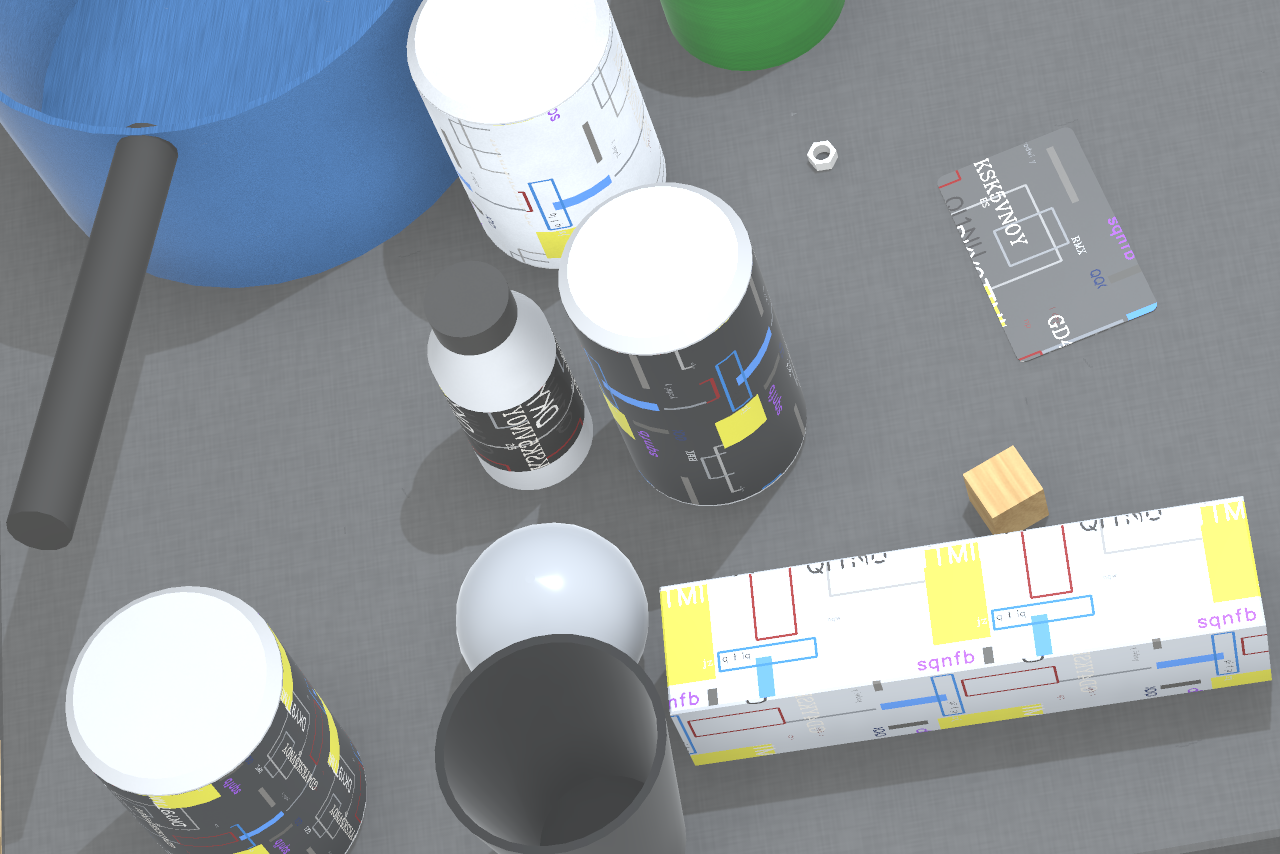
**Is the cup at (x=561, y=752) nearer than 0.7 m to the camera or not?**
No

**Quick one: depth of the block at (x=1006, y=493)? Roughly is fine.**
Around 1.2 m

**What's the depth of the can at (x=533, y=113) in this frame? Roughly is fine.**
Around 1.2 m

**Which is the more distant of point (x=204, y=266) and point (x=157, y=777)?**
Point (x=204, y=266)

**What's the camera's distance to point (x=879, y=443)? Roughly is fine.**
Around 1.2 m

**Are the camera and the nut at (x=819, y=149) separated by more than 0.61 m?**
Yes

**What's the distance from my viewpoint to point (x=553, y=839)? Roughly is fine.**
Around 1.2 m

